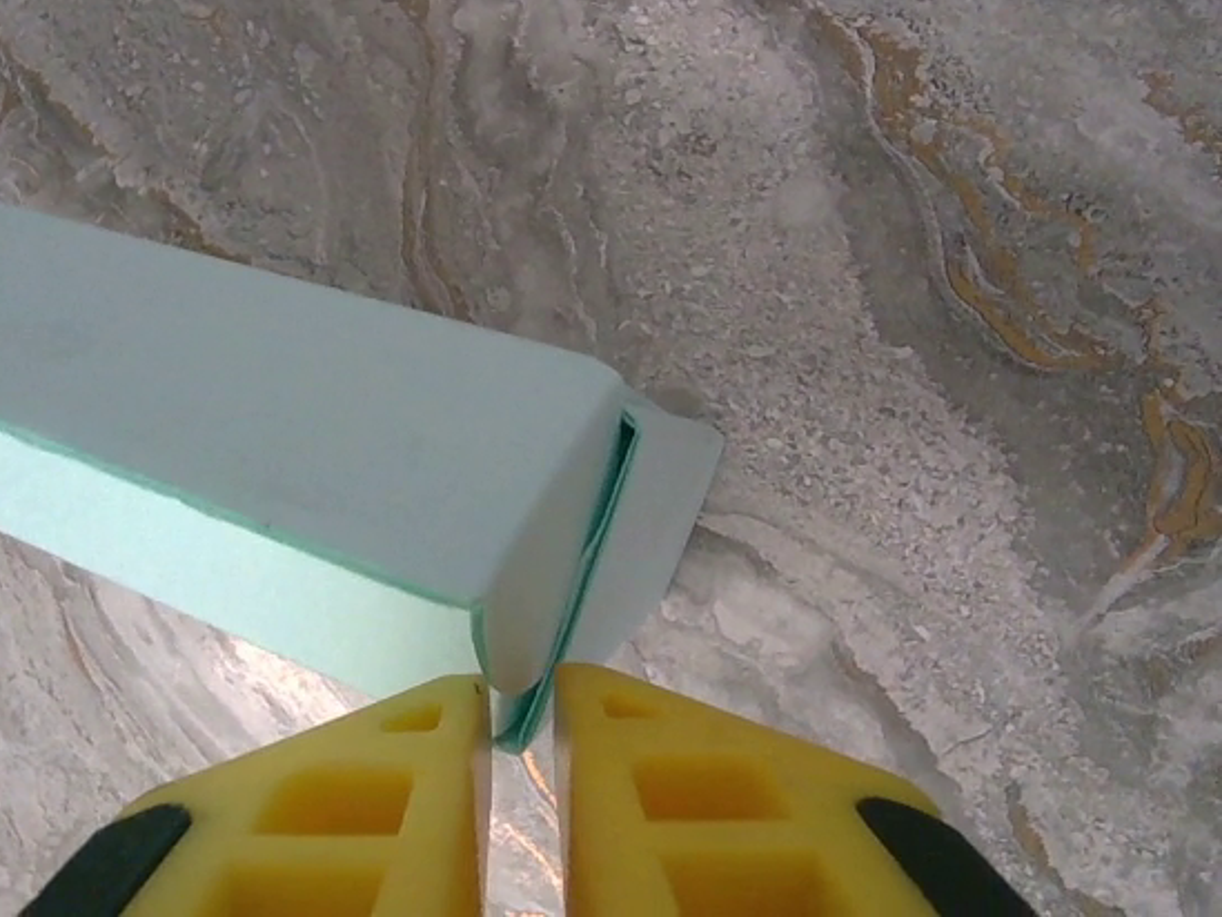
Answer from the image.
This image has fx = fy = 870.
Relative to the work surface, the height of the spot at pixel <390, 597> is 4.7 inches.
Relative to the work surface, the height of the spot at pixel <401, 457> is 4.4 inches.
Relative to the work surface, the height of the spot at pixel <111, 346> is 4.3 inches.
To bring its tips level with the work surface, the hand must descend 4.2 inches.
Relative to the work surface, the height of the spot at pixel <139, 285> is 4.0 inches.
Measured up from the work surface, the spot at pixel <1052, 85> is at 0.0 inches.
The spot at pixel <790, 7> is 0.0 inches above the work surface.
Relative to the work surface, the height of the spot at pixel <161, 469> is 4.7 inches.
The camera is 7.9 inches above the work surface.
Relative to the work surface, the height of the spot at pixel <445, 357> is 4.0 inches.
